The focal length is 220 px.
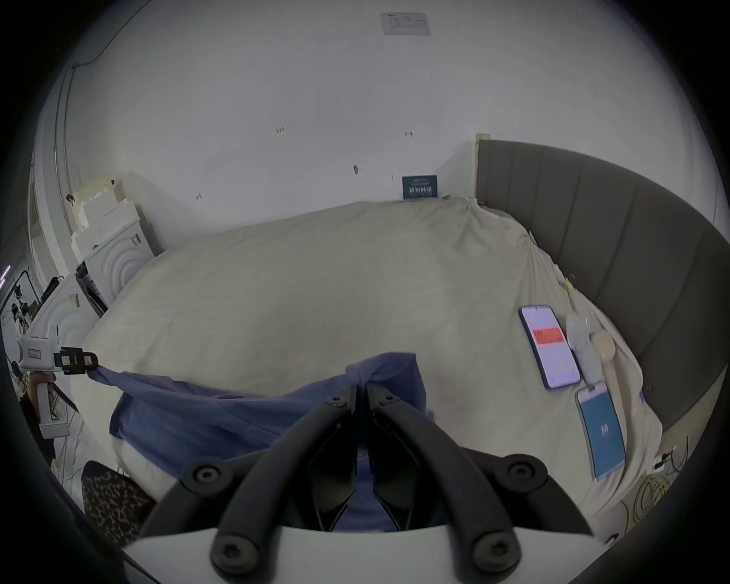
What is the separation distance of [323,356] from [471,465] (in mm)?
314

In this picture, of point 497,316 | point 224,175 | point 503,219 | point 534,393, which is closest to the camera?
point 534,393

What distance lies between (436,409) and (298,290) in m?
0.373

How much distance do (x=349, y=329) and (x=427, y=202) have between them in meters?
0.764

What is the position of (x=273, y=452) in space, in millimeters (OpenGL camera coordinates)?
(-28, -49, -51)

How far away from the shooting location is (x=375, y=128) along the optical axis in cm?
81.6

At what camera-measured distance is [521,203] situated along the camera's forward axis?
0.525 m

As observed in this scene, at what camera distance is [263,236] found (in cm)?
82.8

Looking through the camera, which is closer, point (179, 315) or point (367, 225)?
point (179, 315)

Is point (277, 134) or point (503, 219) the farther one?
point (277, 134)

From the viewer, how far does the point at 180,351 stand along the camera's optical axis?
14.32 inches

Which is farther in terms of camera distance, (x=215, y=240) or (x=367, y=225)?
(x=215, y=240)

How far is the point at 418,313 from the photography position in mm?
377

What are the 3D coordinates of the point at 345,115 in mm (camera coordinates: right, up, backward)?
(-94, 820, -775)

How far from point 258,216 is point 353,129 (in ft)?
2.290

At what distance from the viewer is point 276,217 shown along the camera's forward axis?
1092 mm

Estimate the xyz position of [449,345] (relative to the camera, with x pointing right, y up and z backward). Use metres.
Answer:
(0.132, -0.083, -0.316)

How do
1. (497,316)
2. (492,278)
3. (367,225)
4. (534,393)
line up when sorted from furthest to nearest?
(367,225), (492,278), (497,316), (534,393)

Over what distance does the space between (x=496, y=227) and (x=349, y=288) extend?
1.627ft

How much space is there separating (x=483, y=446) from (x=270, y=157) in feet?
4.212

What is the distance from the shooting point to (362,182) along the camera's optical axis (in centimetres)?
98.4

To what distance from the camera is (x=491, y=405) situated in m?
0.231

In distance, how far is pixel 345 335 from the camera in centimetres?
36.4
